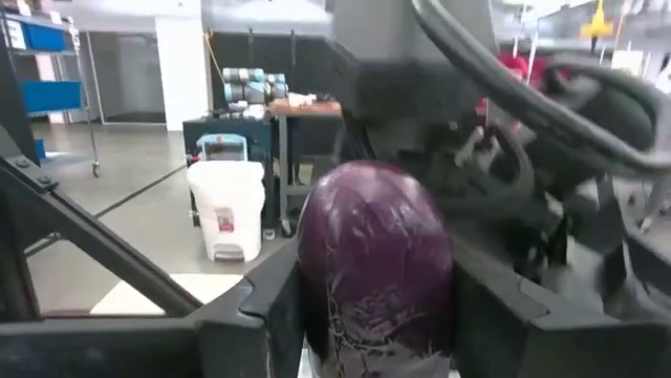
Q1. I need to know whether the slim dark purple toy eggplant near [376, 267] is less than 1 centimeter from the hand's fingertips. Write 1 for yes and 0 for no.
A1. 0

